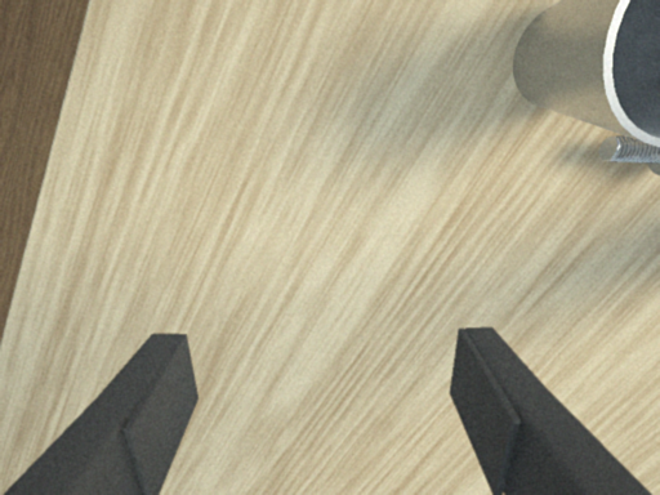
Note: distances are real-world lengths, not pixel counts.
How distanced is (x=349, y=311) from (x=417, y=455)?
0.578 feet

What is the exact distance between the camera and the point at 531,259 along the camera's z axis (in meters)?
0.275

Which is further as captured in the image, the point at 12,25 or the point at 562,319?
the point at 12,25

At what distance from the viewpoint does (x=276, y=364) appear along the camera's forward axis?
0.308 meters

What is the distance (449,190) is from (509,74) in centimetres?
7.7

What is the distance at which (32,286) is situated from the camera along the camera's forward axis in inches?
10.86

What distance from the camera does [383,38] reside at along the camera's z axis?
0.217 metres

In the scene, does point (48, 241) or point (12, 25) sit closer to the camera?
point (48, 241)

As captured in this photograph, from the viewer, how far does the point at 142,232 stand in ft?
0.856

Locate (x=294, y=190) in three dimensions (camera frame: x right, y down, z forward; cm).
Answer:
(-2.4, -3.9, 25.1)

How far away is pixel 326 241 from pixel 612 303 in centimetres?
23.2

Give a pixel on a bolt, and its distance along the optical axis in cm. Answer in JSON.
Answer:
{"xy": [630, 152], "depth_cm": 22.5}

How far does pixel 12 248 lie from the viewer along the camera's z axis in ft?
3.302

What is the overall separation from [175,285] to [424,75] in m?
0.225

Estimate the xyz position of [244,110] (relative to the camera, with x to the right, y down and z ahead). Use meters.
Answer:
(-0.054, -0.086, 0.231)

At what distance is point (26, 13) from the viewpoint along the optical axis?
31.41 inches

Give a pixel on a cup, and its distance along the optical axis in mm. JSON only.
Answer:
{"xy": [582, 65], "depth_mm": 151}

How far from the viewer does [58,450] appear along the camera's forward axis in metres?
0.064

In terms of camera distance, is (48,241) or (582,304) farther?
(582,304)
